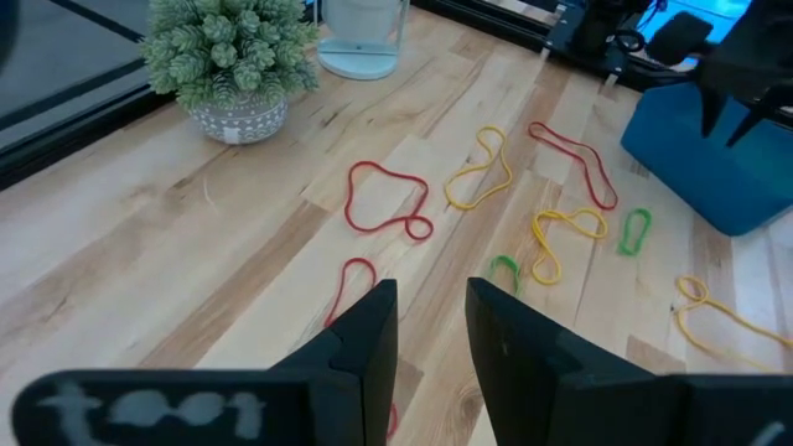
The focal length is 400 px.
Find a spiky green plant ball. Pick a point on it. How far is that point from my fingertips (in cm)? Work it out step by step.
Where the fingertips would meet: pixel (436, 297), depth ≈ 11.0 cm
Spiky green plant ball: pixel (221, 47), depth ≈ 30.1 cm
Ahead = object depth - fingertip depth = 30.1 - 11.0 = 19.1 cm
Right of the fingertips ≈ -14.5 cm
Down from the fingertips ≈ -15.5 cm
Straight-line distance = √(ahead² + right² + down²) = √(19.1² + (-14.5)² + (-15.5)²) = 28.6 cm
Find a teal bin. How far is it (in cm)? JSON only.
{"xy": [731, 180], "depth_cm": 40.1}
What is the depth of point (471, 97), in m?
0.518
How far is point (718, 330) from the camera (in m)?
0.340
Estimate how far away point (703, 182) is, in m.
0.424
